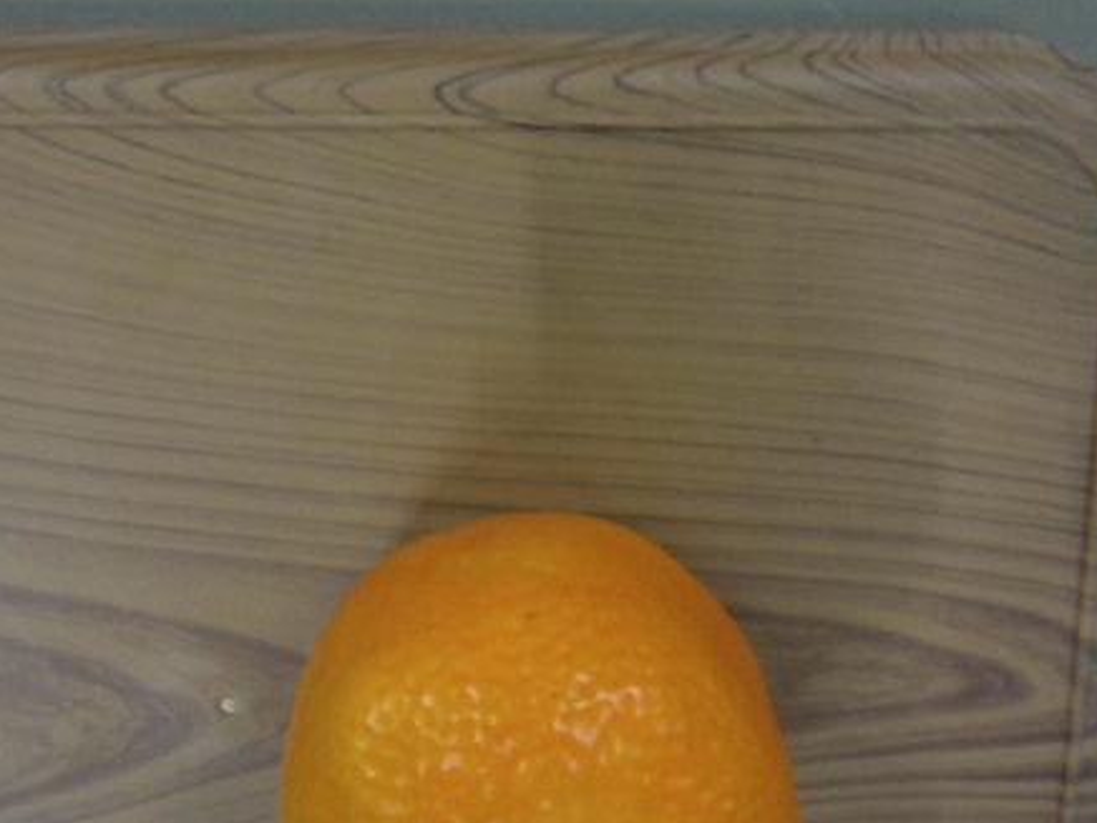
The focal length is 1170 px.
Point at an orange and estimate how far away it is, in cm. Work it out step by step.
Pixel: (529, 680)
Edges: (303, 678), (761, 678)
Apparent size = 761 - 303 = 458 px
Physical size ≈ 6.2 cm
Distance = focal length · physical size / apparent size = 1170 · 6.2 / 458 = 15.8 cm
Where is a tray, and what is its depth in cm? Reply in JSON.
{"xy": [86, 346], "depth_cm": 18.4}
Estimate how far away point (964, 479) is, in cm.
18.8
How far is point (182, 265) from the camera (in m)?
0.182
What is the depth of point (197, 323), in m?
0.184
